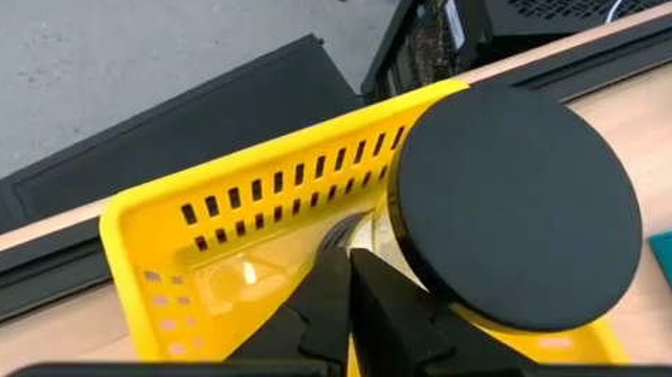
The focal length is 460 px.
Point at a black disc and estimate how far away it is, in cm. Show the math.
Pixel: (513, 213)
Edges: (399, 154), (638, 261)
Span in the image = sqrt((638 - 399)^2 + (261 - 154)^2) = 262 px
Physical span: about 4.5 cm
Distance from the camera = focal length * physical span / span in the image = 460 * 4.5 / 262 = 7.9 cm
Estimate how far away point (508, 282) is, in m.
0.076
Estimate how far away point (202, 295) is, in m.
0.157
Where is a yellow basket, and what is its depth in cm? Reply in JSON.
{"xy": [258, 193], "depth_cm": 14.3}
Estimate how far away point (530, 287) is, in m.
0.076
